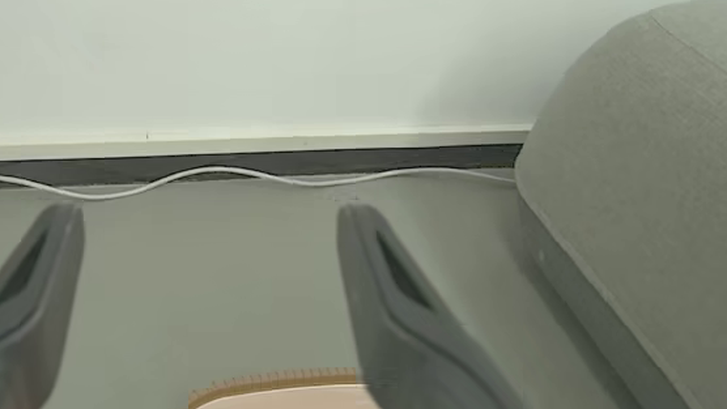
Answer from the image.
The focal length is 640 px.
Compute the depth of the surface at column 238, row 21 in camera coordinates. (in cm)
Approximately 65.3 centimetres.

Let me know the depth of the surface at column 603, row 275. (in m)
Roughly 0.633 metres from the viewpoint.

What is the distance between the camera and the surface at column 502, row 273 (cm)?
That's 77.8 centimetres.

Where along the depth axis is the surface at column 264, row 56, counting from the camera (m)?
That's 0.690 metres.

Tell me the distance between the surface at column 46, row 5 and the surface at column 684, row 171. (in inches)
Just about 22.8 inches.

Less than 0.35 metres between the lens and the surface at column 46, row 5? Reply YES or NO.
NO.

